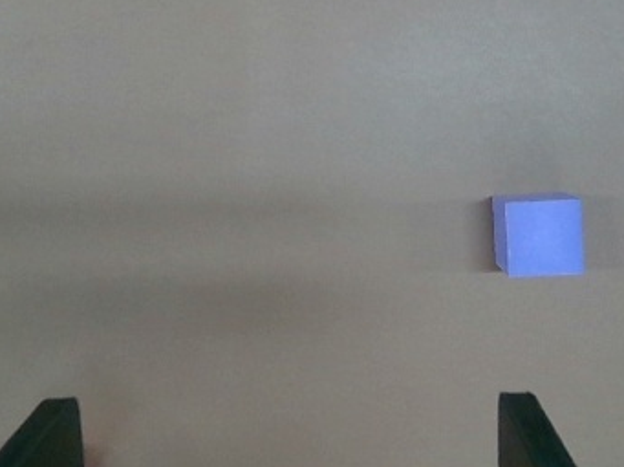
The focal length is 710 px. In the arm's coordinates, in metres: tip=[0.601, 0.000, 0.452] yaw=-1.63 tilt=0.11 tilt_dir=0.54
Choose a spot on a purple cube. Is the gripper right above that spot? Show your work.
Purple cube: at (538, 228)
Spot straight below the gripper: (354, 206)
Offset right in the picture ~ 0.146 m
Offset up in the picture ~ -0.012 m
Picture right, in the arm's axes = (cos(yaw), sin(yaw)) = (cos(-1.63), sin(-1.63)) = (-0.059, -0.998)
Picture up, in the arm's axes = (-sin(yaw), cos(yaw)) = (0.998, -0.059)
Move = offset right * picture right + offset up * picture up = 0.146 * (-0.059, -0.998) + (-0.012) * (0.998, -0.059) = (-0.021, -0.145) m
Target = tip + move = (0.601, 0.000) + (-0.021, -0.145) = (0.580, -0.145) m
Length of the move = sqrt((-0.021)**2 + (-0.145)**2) = 0.147 m
Lined up (within 0.02 m)? 0.147 >= 0.02, so no
